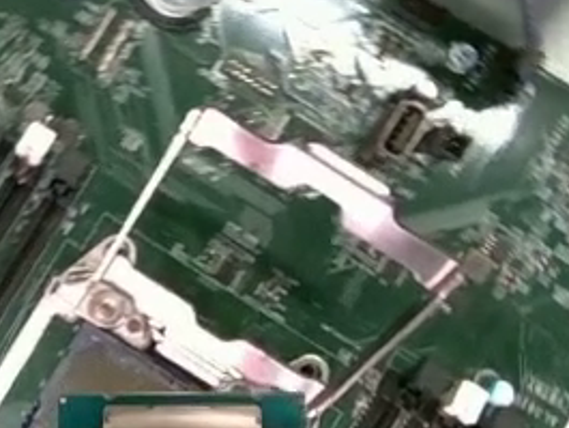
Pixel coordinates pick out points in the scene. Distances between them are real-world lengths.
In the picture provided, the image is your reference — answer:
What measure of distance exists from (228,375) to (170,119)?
0.064 metres

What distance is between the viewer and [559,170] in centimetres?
22.7

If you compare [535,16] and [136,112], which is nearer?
[136,112]

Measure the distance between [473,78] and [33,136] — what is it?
0.111 meters

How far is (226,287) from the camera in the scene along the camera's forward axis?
0.700 ft

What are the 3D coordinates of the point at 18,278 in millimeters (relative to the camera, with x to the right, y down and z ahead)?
(-64, 16, 201)

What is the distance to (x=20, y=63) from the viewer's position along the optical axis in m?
0.206

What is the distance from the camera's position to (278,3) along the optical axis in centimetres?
21.7

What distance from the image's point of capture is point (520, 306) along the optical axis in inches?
8.86

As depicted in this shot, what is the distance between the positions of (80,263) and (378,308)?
7.4cm

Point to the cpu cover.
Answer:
[323, 190]

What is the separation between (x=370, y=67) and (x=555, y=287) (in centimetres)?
7.1

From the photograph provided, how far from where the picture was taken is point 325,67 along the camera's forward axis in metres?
0.218

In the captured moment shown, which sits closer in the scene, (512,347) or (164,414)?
(164,414)

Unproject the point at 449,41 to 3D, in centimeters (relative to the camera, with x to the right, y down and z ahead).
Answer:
(4.1, -4.4, 22.3)

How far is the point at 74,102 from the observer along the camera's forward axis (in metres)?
0.208

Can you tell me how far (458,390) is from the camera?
0.204 meters

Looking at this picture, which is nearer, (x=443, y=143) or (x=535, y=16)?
(x=443, y=143)
